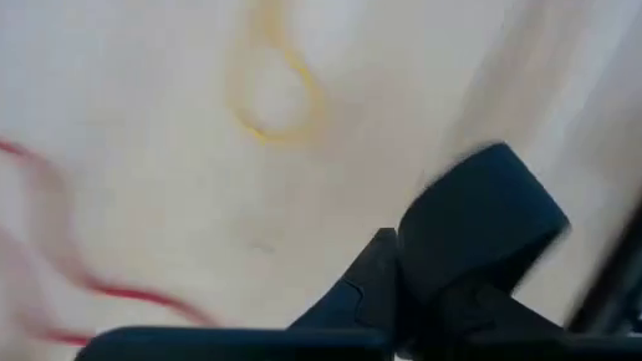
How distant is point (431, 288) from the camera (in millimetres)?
72

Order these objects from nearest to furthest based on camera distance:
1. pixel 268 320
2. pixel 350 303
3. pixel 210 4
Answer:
1. pixel 350 303
2. pixel 210 4
3. pixel 268 320

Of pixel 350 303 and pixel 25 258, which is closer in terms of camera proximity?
pixel 350 303

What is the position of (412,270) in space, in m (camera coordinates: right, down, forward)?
(0.019, 0.019, 0.082)

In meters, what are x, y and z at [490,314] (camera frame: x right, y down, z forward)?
(0.026, 0.021, 0.060)

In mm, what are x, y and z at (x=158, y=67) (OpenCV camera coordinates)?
(-63, -44, 162)

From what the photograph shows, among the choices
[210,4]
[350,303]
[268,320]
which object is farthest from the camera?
[268,320]

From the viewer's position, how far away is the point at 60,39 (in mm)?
161

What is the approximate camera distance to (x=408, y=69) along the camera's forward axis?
15.9cm

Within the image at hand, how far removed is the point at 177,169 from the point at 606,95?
18.1 centimetres

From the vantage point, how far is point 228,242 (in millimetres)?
173

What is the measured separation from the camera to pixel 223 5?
157 millimetres

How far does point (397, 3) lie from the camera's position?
155mm

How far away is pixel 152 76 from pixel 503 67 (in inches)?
5.52

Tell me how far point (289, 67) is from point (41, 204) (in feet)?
0.38

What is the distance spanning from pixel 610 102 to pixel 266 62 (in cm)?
14.3

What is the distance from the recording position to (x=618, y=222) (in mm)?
169

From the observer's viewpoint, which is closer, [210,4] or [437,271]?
[437,271]

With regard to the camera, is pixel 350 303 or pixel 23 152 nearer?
pixel 350 303

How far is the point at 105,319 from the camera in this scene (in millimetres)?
180

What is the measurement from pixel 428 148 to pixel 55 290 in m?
0.17

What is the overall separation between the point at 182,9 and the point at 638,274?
22.2cm

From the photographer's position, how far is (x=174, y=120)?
0.17 meters
